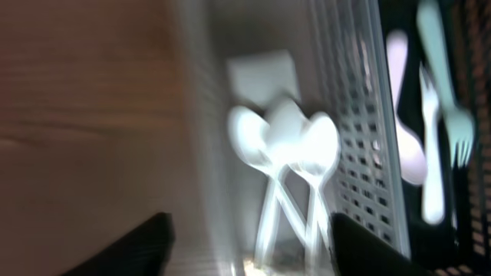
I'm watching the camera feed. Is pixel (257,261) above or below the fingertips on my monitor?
below
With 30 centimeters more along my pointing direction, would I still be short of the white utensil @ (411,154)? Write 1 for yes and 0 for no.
0
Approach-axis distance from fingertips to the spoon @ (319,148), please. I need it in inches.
6.3 inches
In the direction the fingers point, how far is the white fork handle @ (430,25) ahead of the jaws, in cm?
20.2 centimeters
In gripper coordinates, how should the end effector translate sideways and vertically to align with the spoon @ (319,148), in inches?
2.9 inches to the right, 2.1 inches down
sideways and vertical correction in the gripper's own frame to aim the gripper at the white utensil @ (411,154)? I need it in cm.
16.7 centimeters to the right, 5.5 centimeters down
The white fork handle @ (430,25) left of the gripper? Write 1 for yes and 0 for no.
0
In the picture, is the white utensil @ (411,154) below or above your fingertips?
above
